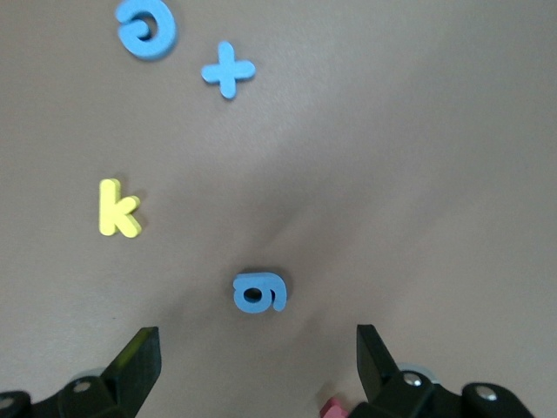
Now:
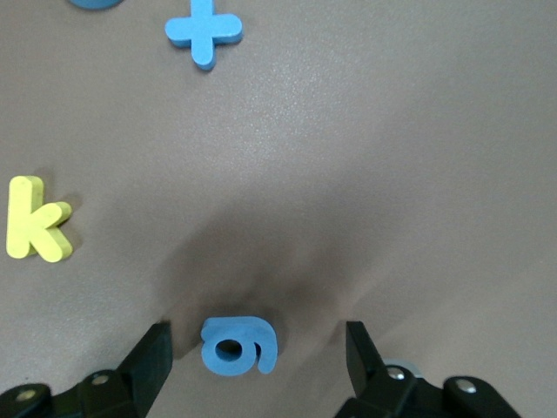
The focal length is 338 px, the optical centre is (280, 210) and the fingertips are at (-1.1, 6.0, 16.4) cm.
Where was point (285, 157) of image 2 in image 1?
[288, 159]
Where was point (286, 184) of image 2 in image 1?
[289, 178]
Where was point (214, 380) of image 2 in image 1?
[243, 316]
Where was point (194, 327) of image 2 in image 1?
[228, 280]
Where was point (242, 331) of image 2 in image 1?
[262, 282]
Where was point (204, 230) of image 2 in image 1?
[232, 212]
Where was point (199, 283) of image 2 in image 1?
[230, 250]
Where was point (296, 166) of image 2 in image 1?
[296, 165]
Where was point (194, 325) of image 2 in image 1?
[228, 279]
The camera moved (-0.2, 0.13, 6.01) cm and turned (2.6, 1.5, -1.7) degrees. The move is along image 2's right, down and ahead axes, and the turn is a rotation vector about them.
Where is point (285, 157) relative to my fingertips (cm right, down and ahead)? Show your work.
Match in image 1: (288, 159)
Lens distortion: small
Without the rotation = (288, 159) rotated by (-2.6, -1.5, 1.7) degrees = (280, 175)
Shift in y = 175 - 157 = 18 px
Pixels from centre = 175 - 210 = -35 px
Depth = (focal length * move down - pixels from centre * move ahead) / shift = (338 * 0.13 - (-35) * 6.01) / 18 = (43.94 - (-210.35)) / 18 = 254.29 / 18 = 14.1 cm
Right of the camera = (x - centre x) * depth / focal length = (285 - 280) * 14.1 / 338 = 0.2 cm
Down from the camera = (y - centre y) * depth / focal length = (157 - 210) * 14.1 / 338 = -2.2 cm
From the fingertips = (right, down, depth) - fingertips = (0.2, -2.2, 14.1) - (-1.1, 6.0, 16.4) = (1.3, -8.2, -2.3) cm
Between the fingers? no
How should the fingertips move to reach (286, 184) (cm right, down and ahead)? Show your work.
Match in image 1: (289, 178)
Lens distortion: small
Without the rotation = (289, 178) rotated by (-2.6, -1.5, 1.7) degrees = (281, 194)
Shift in y = 194 - 184 = 10 px
Pixels from centre = 194 - 210 = -16 px
Depth = (focal length * move down - pixels from centre * move ahead) / shift = (338 * 0.13 - (-16) * 6.01) / 10 = (43.94 - (-96.16)) / 10 = 140.1 / 10 = 14.0 cm
Right of the camera = (x - centre x) * depth / focal length = (286 - 280) * 14.0 / 338 = 0.2 cm
Down from the camera = (y - centre y) * depth / focal length = (184 - 210) * 14.0 / 338 = -1.1 cm
From the fingertips = (right, down, depth) - fingertips = (0.2, -1.1, 14.0) - (-1.1, 6.0, 16.4) = (1.3, -7.1, -2.4) cm
Between the fingers? no
